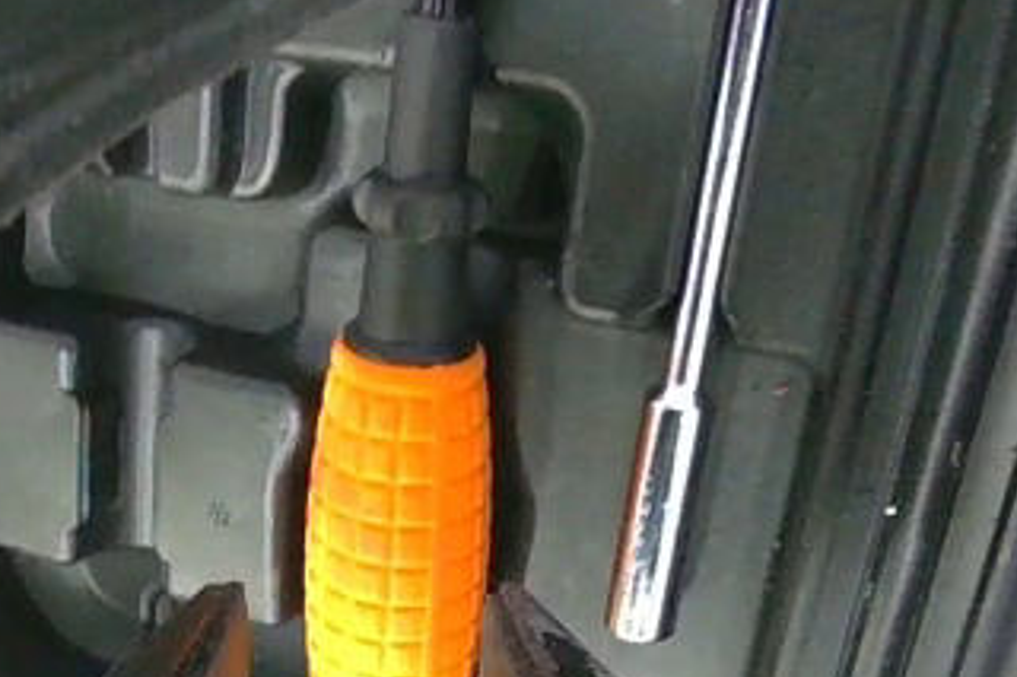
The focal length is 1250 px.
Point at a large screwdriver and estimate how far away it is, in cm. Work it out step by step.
Pixel: (402, 443)
Endpoints: (330, 353), (483, 363)
Size in pixels = √((483 − 330)² + (363 − 353)²) = 153 px
True size ≈ 2.0 cm
Depth = focal length × true size ÷ size in pixels = 1250 × 2.0 ÷ 153 = 16.3 cm
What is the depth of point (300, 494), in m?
0.18
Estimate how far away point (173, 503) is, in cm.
18.9
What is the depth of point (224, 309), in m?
0.19
